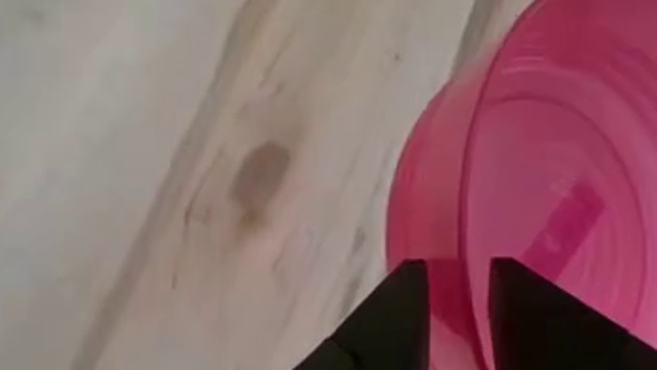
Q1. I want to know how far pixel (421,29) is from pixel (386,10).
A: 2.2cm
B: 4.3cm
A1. A

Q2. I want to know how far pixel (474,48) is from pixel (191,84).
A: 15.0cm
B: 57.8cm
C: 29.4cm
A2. A

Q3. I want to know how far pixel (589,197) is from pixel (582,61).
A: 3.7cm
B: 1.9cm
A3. A

